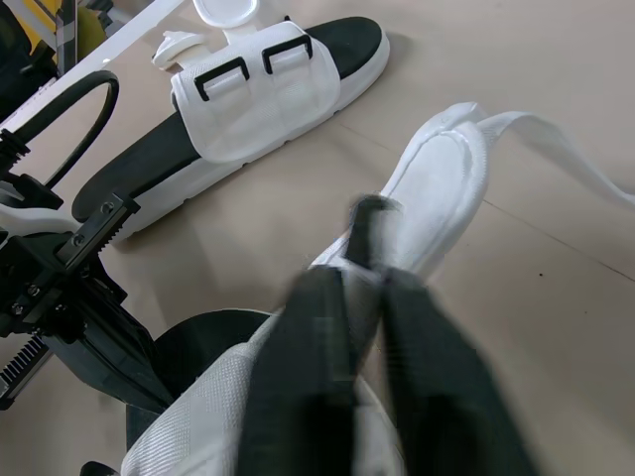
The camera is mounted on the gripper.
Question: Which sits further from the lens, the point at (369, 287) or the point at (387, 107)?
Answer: point at (387, 107)

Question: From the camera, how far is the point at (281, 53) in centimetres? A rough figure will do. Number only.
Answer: 24

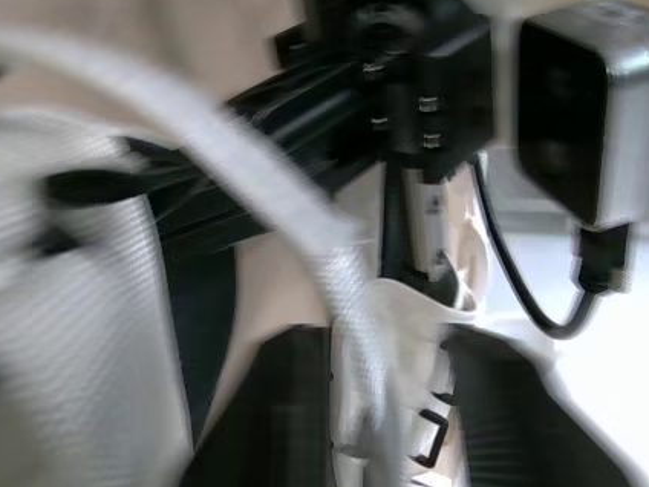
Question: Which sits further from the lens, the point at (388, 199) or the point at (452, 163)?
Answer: point at (388, 199)

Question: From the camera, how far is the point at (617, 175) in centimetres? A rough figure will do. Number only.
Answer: 12

